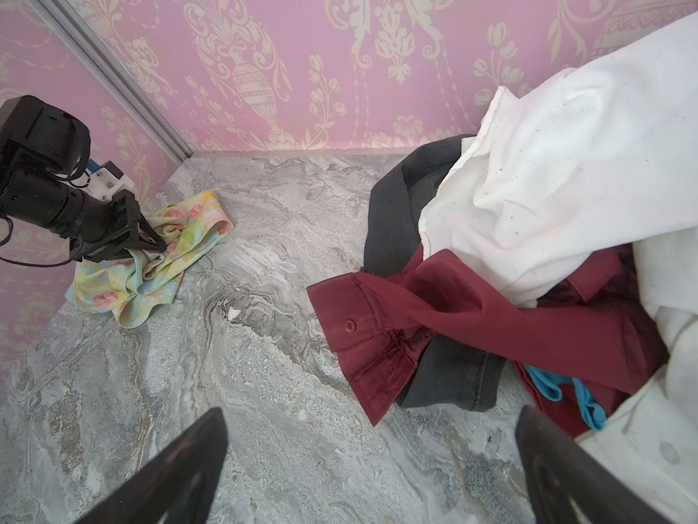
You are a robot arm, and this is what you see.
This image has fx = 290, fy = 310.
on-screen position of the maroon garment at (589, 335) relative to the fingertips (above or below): above
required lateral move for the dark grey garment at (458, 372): right
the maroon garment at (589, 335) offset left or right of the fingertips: right: 14.3 cm
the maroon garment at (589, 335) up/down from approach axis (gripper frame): down: 4.0 cm
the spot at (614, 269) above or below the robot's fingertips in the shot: above
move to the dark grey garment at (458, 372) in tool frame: right: 6.9 cm, down: 8.3 cm, forward: 9.5 cm
